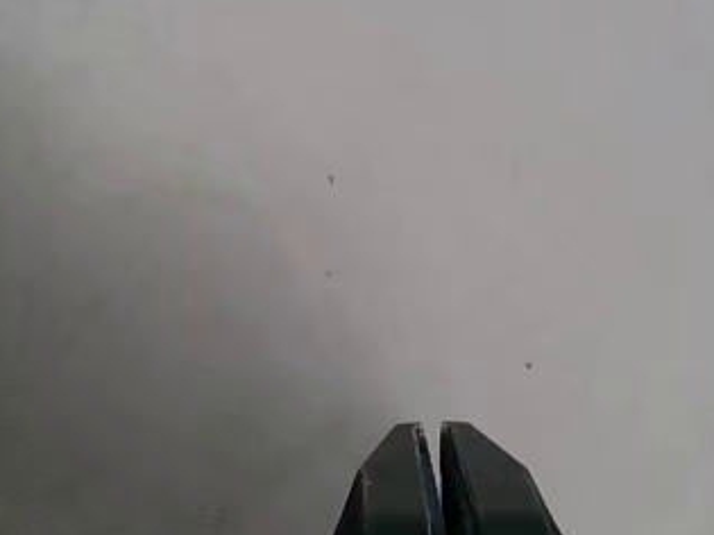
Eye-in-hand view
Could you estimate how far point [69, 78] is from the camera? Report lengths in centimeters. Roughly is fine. 13
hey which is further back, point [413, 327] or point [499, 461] point [413, 327]
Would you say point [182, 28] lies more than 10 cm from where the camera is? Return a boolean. true
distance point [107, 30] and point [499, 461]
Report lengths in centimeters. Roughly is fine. 9
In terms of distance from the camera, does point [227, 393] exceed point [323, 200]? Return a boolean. false
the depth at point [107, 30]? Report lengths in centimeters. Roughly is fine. 14
